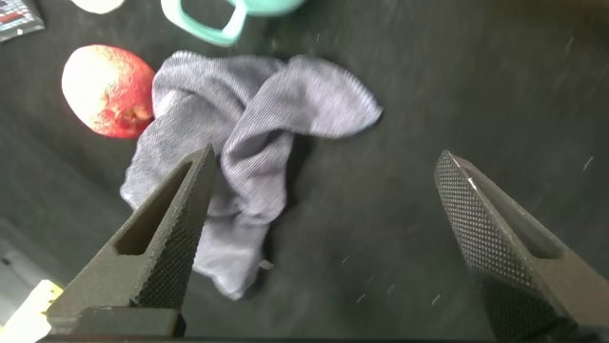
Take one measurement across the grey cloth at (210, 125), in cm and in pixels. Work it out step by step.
Real size ≈ 12.3 cm
Endpoints: (154, 82), (284, 181)
Size in the image = √((284 - 154)² + (181 - 82)²) = 163 px
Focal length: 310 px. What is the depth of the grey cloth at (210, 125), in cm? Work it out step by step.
Depth = focal length × real size / size in the image = 310 × 12.3 / 163 = 23.4 cm
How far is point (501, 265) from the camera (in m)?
0.086
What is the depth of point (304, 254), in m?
0.256
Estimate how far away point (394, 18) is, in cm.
20.8
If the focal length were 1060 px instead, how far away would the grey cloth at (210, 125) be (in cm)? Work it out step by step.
Depth = focal length × real size / size in the image = 1060 × 12.3 / 163 = 80.0 cm
